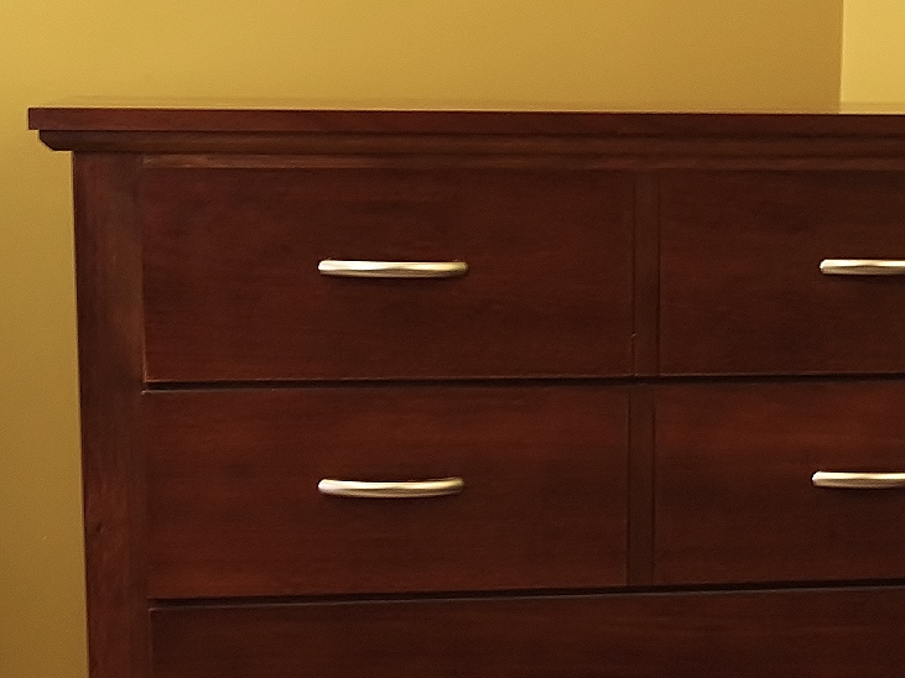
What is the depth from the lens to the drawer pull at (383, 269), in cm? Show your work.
Edges: (318, 268), (467, 270)
Real size across the view ≈ 12.3 cm
Size in pixels = sqrt((467 - 318)^2 + (270 - 268)^2) = 149 px
Focal length ≈ 2160 px
Distance = focal length * real size / size in pixels = 2160 * 12.3 / 149 = 178.3 cm
